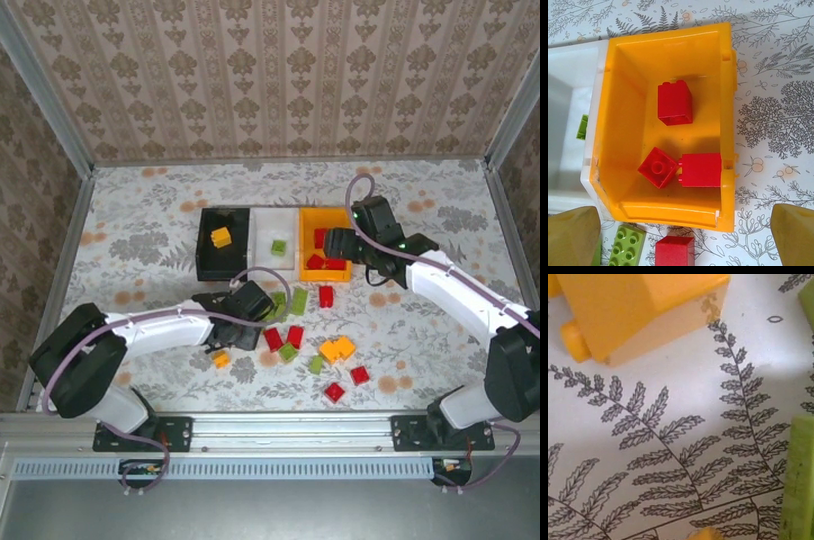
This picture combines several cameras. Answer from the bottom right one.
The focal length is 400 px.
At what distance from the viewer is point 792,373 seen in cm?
9.7

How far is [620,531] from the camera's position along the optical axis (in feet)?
0.323

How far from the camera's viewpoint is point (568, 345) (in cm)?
8.7

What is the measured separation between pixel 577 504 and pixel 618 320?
0.050 m

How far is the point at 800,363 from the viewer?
96 mm

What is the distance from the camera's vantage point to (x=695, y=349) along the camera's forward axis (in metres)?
0.097

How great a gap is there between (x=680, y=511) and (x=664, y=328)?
0.148 feet

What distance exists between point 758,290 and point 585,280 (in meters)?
0.041

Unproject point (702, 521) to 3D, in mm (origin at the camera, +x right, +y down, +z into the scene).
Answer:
(5, 28, 98)

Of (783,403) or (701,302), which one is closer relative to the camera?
(701,302)

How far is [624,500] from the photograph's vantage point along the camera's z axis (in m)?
0.098

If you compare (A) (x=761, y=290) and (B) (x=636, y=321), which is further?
(A) (x=761, y=290)

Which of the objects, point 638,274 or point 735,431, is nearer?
point 638,274

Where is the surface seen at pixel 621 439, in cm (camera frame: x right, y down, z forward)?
(-1.5, 0.8, 9.8)

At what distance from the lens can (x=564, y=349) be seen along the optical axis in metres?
0.099

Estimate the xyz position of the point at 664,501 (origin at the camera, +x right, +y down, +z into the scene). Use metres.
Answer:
(-0.004, 0.024, 0.098)

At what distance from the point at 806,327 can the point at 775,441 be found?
2.7 centimetres

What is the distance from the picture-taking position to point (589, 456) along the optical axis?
0.323ft

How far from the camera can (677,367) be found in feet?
0.320

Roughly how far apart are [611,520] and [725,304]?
0.060 metres
